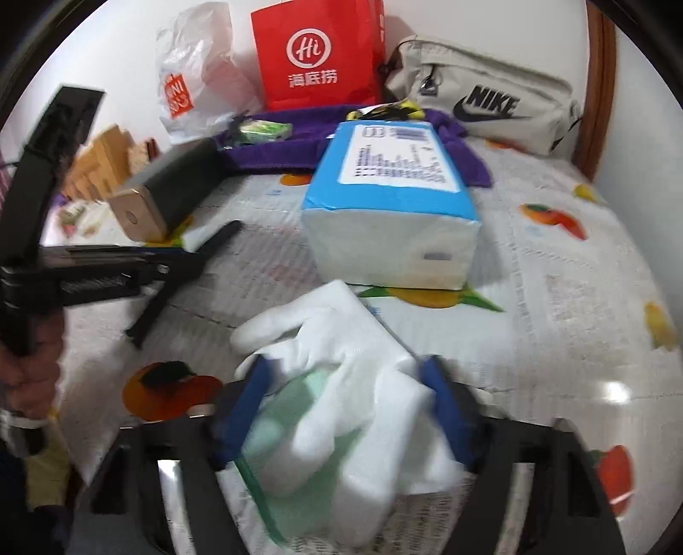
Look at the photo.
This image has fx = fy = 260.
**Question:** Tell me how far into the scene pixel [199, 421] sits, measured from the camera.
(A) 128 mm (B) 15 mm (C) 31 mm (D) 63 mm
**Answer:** D

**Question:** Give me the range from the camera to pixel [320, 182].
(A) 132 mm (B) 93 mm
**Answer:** A

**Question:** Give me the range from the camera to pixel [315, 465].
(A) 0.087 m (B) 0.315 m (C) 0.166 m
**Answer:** A

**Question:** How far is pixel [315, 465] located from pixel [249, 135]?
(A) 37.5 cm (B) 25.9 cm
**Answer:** A

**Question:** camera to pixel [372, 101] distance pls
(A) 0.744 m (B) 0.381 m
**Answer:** B

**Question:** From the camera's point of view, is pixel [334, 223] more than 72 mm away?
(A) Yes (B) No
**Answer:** A

